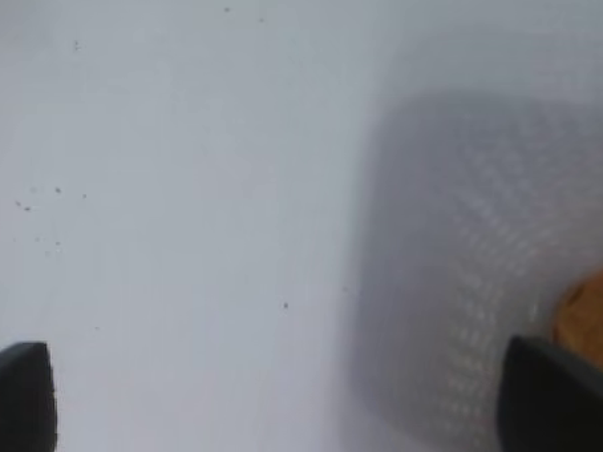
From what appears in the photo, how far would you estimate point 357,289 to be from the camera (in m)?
0.290

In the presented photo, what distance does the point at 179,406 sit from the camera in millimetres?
287

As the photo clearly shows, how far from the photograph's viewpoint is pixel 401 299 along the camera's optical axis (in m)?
0.293

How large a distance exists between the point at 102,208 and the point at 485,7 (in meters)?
0.169

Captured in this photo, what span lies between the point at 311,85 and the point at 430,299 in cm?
10.4

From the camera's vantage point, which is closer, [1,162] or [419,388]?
[1,162]

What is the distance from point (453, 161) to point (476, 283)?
0.054 metres

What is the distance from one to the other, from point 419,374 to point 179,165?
0.137 metres

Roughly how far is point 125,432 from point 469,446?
0.152m

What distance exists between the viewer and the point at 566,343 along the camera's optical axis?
276 millimetres

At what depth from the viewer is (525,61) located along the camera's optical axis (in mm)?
281

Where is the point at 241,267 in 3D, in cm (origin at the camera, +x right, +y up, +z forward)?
(-2.5, -1.7, 28.0)

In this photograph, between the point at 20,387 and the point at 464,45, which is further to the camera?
the point at 464,45

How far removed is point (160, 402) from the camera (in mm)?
285

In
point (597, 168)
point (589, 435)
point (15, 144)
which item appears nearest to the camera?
point (589, 435)

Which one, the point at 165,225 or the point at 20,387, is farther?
the point at 165,225

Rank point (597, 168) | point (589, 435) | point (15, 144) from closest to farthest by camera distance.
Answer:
1. point (589, 435)
2. point (15, 144)
3. point (597, 168)

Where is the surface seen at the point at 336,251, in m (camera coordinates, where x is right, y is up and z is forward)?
(0.015, -0.011, 0.285)

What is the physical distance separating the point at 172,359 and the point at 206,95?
109 millimetres

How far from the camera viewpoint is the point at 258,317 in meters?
0.285

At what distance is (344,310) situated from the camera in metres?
0.290

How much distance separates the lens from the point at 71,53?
0.255m

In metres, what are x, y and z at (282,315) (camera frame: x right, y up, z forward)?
(-0.008, -0.038, 0.287)
